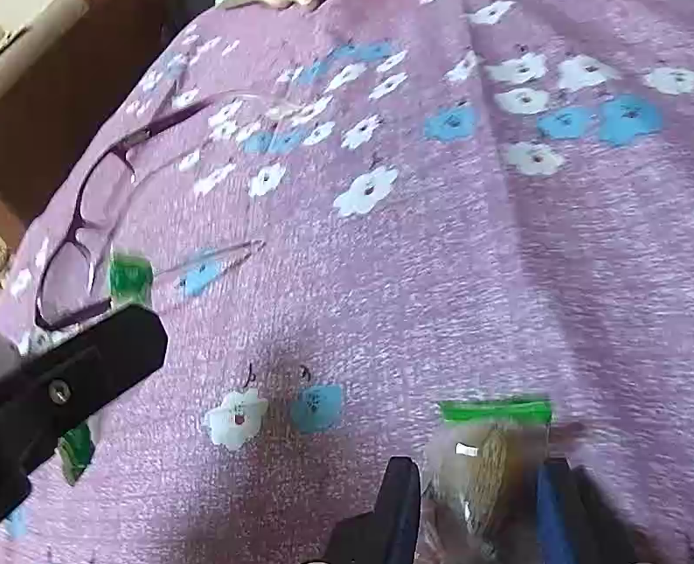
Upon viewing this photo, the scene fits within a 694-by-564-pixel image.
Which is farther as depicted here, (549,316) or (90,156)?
(90,156)

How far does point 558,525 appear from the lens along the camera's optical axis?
0.279 ft

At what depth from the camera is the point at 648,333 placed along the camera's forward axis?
12.0 cm

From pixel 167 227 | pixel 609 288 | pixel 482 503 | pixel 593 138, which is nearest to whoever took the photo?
pixel 482 503

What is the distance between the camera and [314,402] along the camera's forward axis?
166 mm

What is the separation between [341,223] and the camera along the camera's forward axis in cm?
20.8

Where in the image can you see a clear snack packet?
(482, 483)

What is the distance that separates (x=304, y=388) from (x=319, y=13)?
1.048ft

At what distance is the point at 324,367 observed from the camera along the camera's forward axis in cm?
17.2

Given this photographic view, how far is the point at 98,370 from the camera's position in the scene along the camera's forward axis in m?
0.115

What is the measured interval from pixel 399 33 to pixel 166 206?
168 mm

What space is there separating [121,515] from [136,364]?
0.095 meters

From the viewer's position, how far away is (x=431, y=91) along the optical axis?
0.234 meters

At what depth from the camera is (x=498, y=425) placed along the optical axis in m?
0.110

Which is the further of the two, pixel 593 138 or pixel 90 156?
pixel 90 156

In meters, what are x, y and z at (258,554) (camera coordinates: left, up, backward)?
(0.030, -0.080, -0.145)

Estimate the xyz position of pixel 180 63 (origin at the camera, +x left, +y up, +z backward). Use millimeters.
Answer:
(172, 212, -481)
